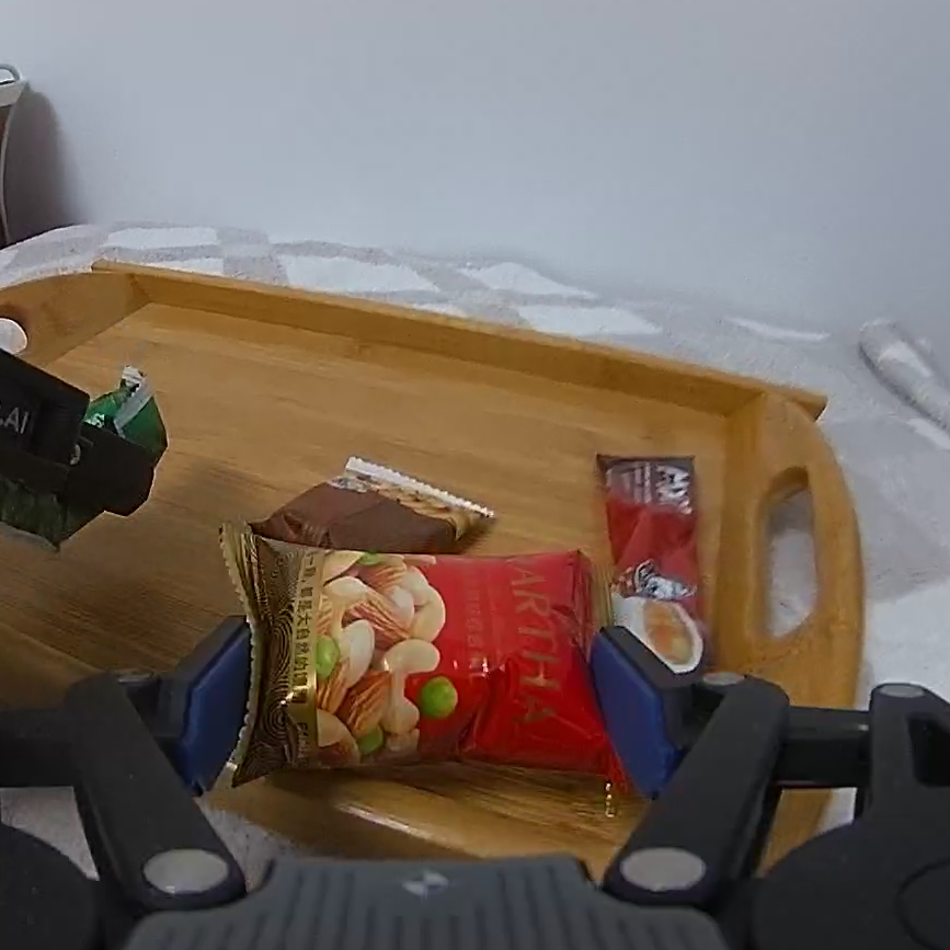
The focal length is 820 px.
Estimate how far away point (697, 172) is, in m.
0.543
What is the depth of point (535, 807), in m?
0.164
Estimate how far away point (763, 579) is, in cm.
23.7
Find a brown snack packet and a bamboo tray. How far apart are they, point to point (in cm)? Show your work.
Brown snack packet: pixel (379, 510), depth ≈ 24.6 cm
Bamboo tray: pixel (275, 387), depth ≈ 34.2 cm
Difference in the image plane ≈ 6.6 cm
Depth difference = 34.2 − 24.6 = 9.6 cm
Distance = √(difference in the image plane² + depth difference²) = √(6.6² + 9.6²) = 11.6 cm
